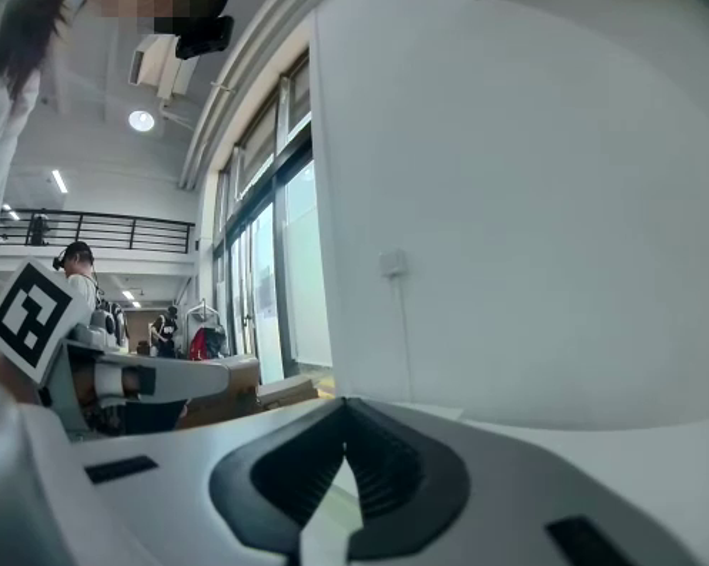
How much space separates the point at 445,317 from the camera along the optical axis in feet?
2.11

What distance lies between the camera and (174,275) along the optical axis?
4.24 metres

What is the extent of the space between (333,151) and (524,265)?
3.431 feet

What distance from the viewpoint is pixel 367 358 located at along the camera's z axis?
33.42 inches

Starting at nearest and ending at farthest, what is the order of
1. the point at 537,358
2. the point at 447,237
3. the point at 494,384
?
the point at 537,358 < the point at 494,384 < the point at 447,237

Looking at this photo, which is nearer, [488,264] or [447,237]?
[488,264]

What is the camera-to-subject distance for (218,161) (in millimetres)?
4138

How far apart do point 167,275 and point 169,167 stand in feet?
9.35

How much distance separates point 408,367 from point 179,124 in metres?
6.10

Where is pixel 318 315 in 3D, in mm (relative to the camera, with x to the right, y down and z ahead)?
(-274, 253, 1618)

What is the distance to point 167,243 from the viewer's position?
419.1 cm

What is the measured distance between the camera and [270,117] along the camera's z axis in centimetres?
286.7

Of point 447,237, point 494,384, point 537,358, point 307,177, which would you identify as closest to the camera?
point 537,358

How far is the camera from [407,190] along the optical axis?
75.9 cm

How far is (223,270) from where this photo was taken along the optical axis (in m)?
3.36

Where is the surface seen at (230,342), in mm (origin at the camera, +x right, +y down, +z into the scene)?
(-1886, 904, 2906)

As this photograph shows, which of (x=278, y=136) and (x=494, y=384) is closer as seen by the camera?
(x=494, y=384)

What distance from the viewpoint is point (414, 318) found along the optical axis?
0.72m

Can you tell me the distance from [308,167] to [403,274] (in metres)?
1.64

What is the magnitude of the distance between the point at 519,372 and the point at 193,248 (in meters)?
6.22

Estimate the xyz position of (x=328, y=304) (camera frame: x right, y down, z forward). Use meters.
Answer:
(-0.121, 0.101, 0.999)

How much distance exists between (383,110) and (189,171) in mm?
6041

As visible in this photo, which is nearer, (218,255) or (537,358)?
(537,358)
